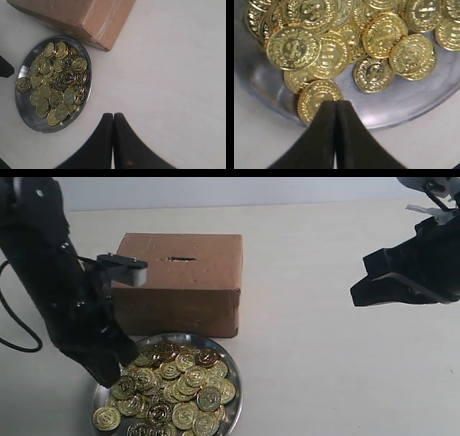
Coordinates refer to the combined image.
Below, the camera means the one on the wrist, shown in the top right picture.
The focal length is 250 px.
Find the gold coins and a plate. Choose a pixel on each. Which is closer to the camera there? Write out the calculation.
Gold coins: pixel (385, 34), depth ~ 17.8 cm
Plate: pixel (413, 100), depth ~ 20.5 cm
Depths: 17.8 < 20.5
Closer: gold coins
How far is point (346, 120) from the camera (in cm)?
9.5
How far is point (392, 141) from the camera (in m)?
0.225
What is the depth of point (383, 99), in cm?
20.3
